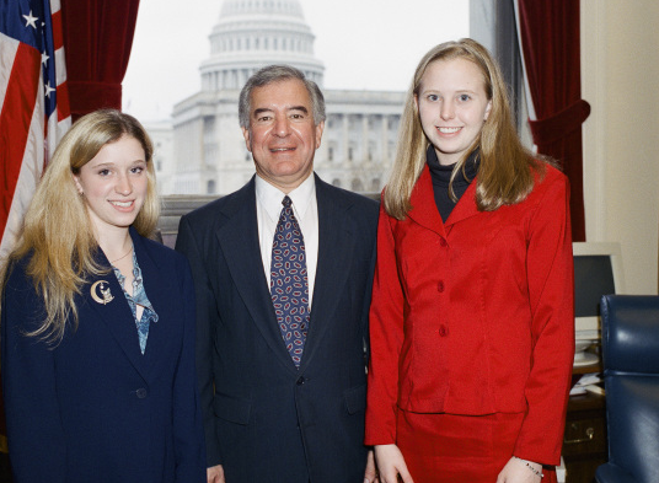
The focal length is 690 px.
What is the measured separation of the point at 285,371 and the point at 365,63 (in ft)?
7.11

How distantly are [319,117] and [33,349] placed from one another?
100 centimetres

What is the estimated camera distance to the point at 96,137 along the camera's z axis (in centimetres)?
167

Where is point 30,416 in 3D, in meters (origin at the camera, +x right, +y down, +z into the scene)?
(-0.66, 0.39, 1.52)

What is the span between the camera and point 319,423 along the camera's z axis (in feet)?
6.01

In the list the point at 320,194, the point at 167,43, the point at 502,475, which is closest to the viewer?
the point at 502,475

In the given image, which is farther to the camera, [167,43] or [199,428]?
[167,43]

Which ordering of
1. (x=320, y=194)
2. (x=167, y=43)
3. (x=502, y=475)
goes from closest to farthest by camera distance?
(x=502, y=475)
(x=320, y=194)
(x=167, y=43)

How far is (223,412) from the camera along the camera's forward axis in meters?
1.86

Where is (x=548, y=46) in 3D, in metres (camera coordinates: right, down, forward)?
(1.08, -0.96, 3.38)

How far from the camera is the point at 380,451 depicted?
1779 millimetres

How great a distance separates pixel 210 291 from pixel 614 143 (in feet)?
8.44

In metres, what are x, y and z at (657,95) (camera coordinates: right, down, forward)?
(1.72, -0.77, 3.63)

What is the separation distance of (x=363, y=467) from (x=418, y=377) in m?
0.38

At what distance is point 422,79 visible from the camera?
1.75m

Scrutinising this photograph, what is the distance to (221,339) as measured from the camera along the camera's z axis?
1.89 meters

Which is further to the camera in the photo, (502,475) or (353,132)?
(353,132)

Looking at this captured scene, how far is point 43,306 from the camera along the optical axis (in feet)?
5.13

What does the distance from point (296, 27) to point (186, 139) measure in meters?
0.80

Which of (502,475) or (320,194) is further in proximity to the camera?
(320,194)

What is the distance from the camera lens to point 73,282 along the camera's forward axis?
1.59m

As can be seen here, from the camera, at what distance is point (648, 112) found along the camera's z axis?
11.9 feet

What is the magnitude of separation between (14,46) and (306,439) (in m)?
1.86
